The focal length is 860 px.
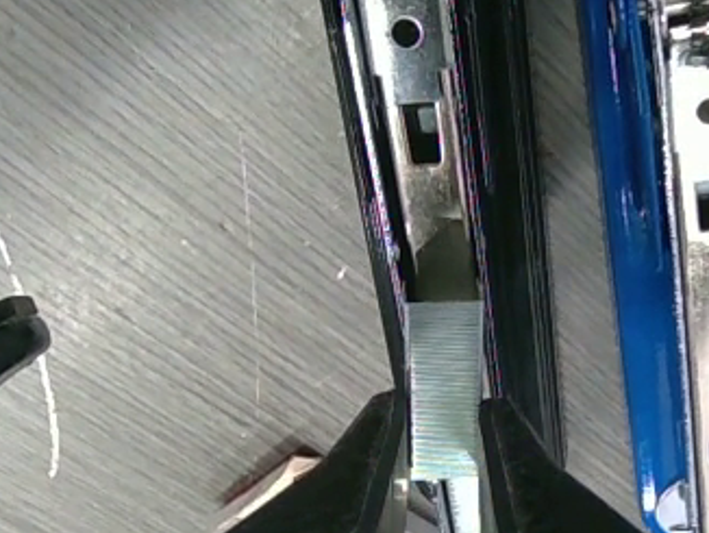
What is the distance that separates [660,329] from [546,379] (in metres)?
0.03

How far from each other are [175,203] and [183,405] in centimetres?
5.9

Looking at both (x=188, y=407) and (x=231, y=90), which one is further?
(x=188, y=407)

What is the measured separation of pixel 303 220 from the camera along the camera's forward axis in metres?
0.17

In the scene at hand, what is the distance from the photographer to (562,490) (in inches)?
3.72

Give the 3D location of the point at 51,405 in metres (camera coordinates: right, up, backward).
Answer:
(-0.075, -0.035, -0.222)

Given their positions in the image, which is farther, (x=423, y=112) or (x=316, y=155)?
(x=316, y=155)

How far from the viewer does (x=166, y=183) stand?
0.18 m

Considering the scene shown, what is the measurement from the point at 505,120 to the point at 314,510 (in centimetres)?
7.1

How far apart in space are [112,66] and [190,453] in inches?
4.11

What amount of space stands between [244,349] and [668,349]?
0.310 ft

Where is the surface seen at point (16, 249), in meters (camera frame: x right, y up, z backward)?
(-0.072, 0.003, -0.193)

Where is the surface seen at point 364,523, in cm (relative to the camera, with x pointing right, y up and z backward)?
(0.1, -2.6, -8.7)

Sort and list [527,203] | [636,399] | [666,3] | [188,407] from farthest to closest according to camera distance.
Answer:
[188,407]
[636,399]
[527,203]
[666,3]

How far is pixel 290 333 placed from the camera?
0.636 ft

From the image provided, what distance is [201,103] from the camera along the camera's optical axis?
0.537ft

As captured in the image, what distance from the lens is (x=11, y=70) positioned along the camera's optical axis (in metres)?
0.17

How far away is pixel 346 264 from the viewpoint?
180mm

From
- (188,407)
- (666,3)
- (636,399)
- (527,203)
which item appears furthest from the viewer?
(188,407)

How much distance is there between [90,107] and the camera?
6.64 inches

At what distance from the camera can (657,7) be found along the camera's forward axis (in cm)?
11.1

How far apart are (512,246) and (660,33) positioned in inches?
1.90

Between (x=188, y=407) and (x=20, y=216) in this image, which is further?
(x=188, y=407)
